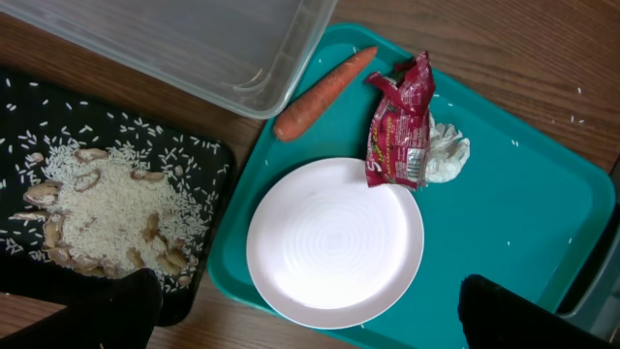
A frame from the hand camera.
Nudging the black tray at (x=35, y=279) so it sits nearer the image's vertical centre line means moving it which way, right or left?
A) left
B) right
B
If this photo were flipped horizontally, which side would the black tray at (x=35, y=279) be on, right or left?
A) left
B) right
B
